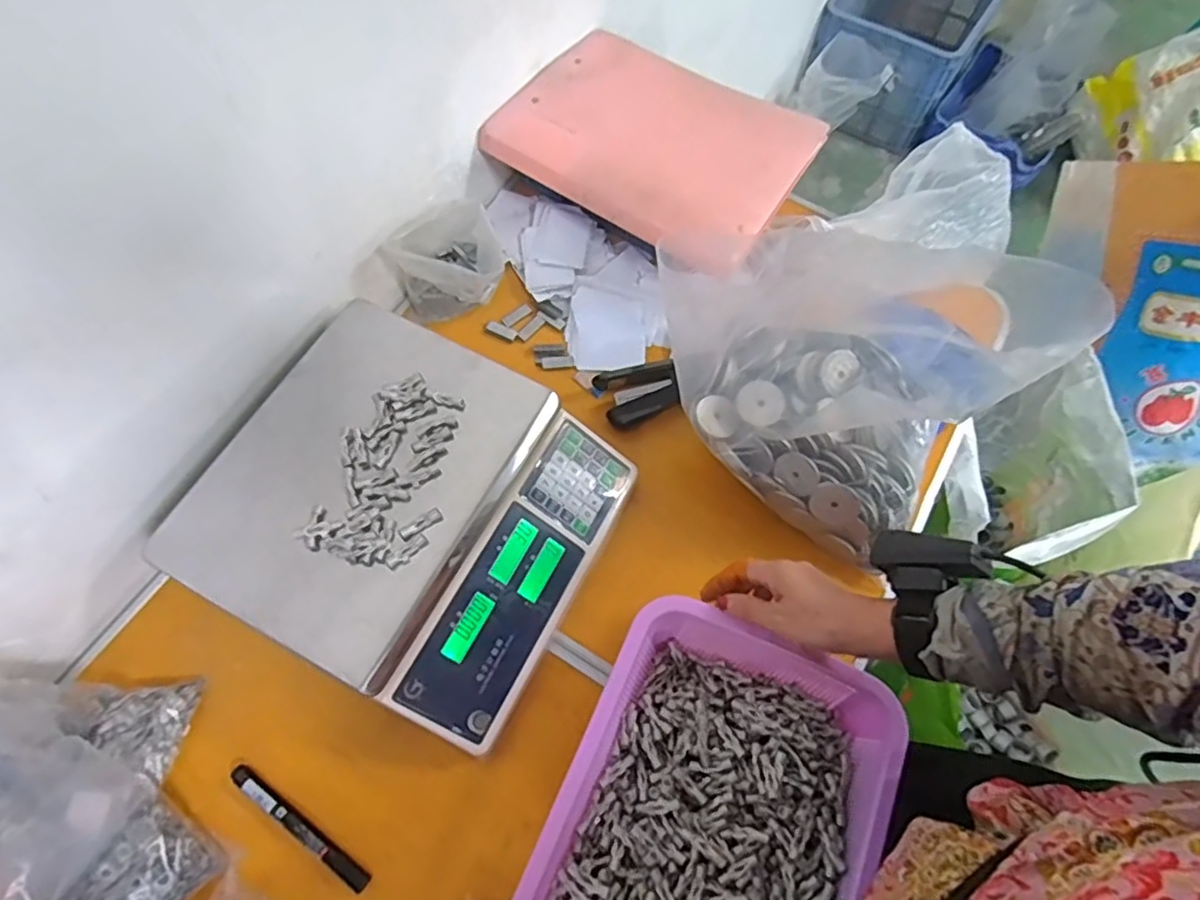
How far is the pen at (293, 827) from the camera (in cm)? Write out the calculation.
Edge pixels: (234, 768), (366, 886)
Actual size across the line of sight ≈ 14.1 cm
Size in pixels = √((366 − 234)² + (886 − 768)²) = 177 px
Focal length ≈ 650 px
Depth = focal length × actual size / size in pixels = 650 × 14.1 / 177 = 51.8 cm
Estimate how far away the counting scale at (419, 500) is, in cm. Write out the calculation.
Edge pixels: (237, 431), (566, 613)
Actual size across the line of sight ≈ 33.2 cm
Size in pixels = √((566 − 237)² + (613 − 431)²) = 376 px
Depth = focal length × actual size / size in pixels = 650 × 33.2 / 376 = 57.4 cm
